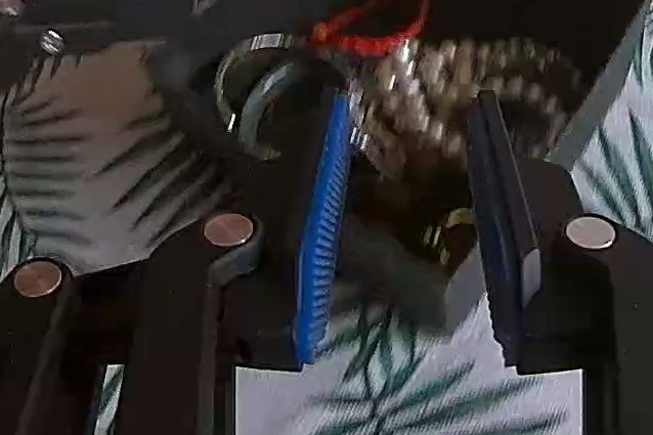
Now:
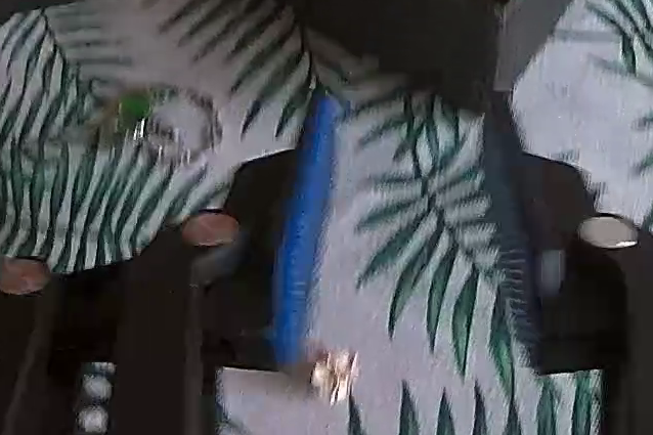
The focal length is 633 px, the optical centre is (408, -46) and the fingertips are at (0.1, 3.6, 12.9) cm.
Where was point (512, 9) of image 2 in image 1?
[467, 265]
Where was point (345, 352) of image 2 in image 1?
out of view
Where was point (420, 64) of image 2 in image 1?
[373, 286]
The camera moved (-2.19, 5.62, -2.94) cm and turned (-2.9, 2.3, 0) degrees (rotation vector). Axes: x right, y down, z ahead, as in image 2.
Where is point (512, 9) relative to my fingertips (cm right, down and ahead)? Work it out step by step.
In image 1: (467, 265)
Lens distortion: too large to triangulate
Estimated depth ≈ 17.1 cm
Right of the camera = (x − centre x) × depth ÷ focal length = (512 − 408) × 17.1 ÷ 633 = 2.8 cm
Down from the camera = (y − centre y) × depth ÷ focal length = (9 − (-46)) × 17.1 ÷ 633 = 1.5 cm
From the fingertips = (right, down, depth) − fingertips = (2.8, 1.5, 17.1) − (0.1, 3.6, 12.9) = (2.7, -2.1, 4.2) cm
Between the fingers? no
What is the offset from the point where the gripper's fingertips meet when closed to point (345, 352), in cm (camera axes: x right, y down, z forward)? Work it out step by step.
In image 1: out of view, so can't triangulate
Estimated depth ≈ 15.1 cm
Right of the camera ≈ -1.8 cm
Down from the camera ≈ 11.1 cm
From the fingertips = (right, down, depth) − fingertips = (-1.8, 11.1, 15.1) − (0.1, 3.6, 12.9) = (-1.9, 7.5, 2.2) cm
Between the fingers? no
